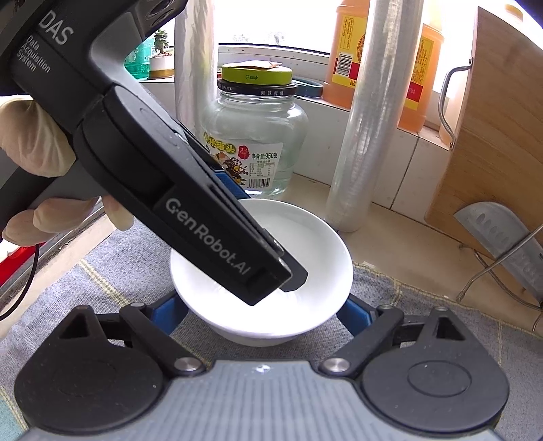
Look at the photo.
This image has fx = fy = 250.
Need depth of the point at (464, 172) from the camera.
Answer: Approximately 6.6 inches.
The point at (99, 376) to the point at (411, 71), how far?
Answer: Approximately 10.1 inches.
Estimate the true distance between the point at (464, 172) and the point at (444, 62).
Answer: Approximately 8.4 inches.
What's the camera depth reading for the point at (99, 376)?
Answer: Approximately 1.7 inches.
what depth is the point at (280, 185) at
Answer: Approximately 11.0 inches.
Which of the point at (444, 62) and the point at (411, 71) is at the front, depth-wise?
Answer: The point at (411, 71).
